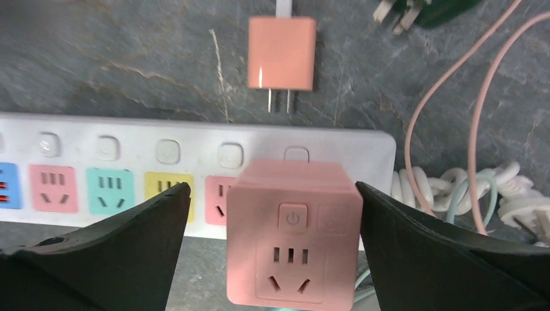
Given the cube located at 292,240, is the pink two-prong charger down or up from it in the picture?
up
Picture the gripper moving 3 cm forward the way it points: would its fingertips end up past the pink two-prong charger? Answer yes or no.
no
